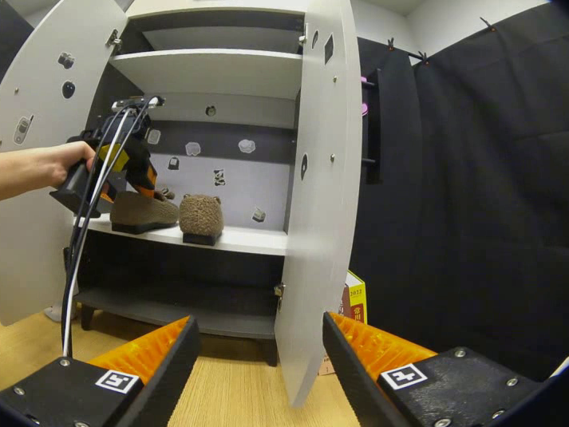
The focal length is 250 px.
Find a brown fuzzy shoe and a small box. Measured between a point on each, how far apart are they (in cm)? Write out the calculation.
Brown fuzzy shoe: at (201, 224), depth ≈ 40.0 cm
Small box: at (353, 292), depth ≈ 43.4 cm
Offset in the image plane ≈ 31.7 cm
Depth offset = 43.4 - 40.0 = 3.4 cm
Straight-line distance = √(offset in the image plane² + depth offset²) = √(31.7² + 3.4²) = 31.9 cm
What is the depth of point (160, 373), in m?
0.077
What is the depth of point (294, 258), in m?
0.347
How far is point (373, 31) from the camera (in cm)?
120.7
